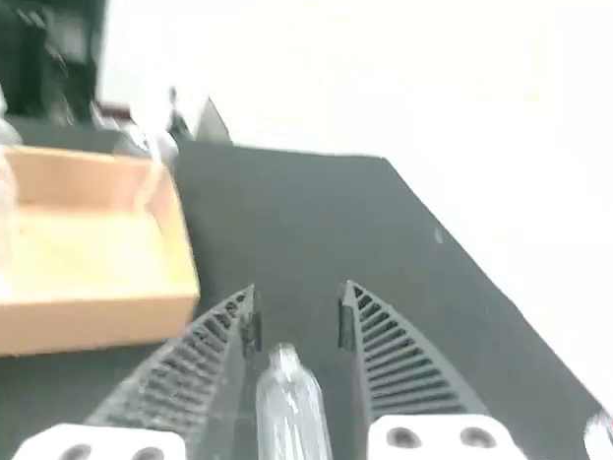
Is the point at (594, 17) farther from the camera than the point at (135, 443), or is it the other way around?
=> The point at (594, 17)
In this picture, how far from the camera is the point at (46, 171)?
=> 34.8cm
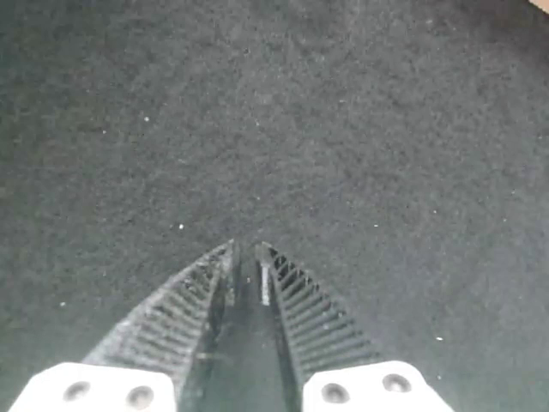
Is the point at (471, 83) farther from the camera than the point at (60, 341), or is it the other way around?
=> The point at (471, 83)
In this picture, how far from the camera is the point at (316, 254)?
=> 14.2cm
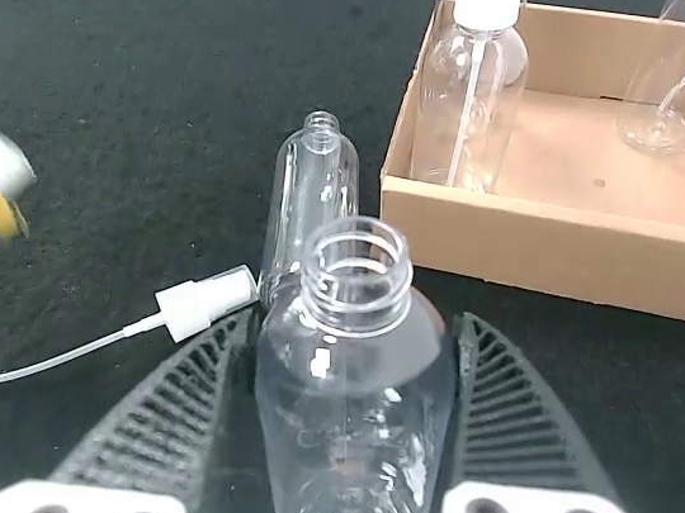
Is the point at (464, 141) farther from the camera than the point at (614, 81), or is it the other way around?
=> The point at (614, 81)
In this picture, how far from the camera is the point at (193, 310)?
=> 25.2cm
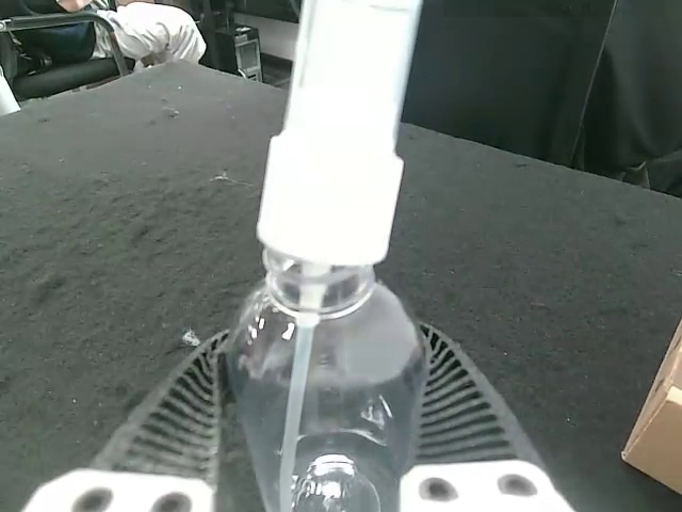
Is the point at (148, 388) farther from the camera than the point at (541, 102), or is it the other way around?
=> The point at (541, 102)
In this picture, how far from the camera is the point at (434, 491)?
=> 7.8cm
